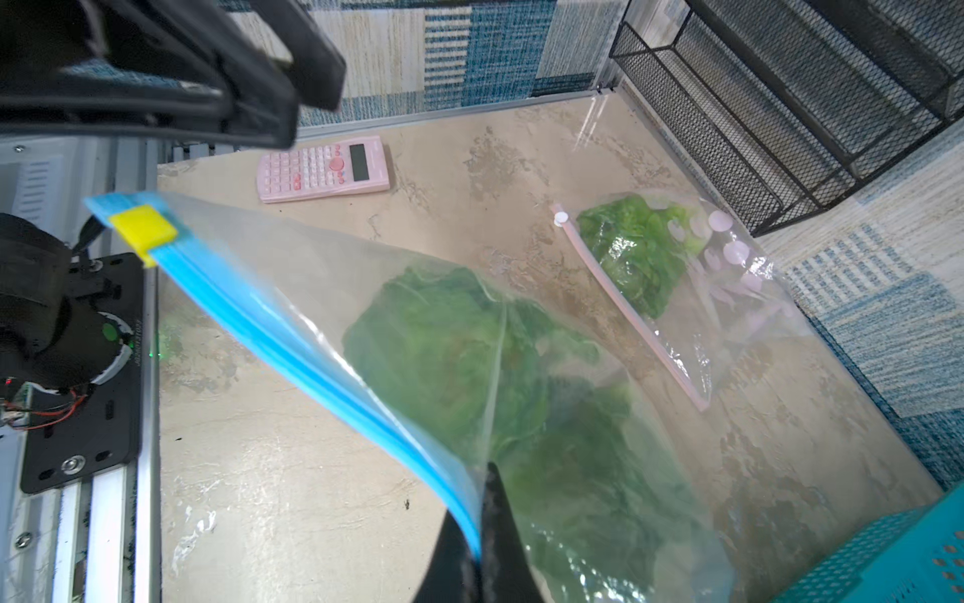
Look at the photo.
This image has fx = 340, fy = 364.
(1) Tell me how long the pink calculator at [323, 170] is, end to end.
Solution: 0.16 metres
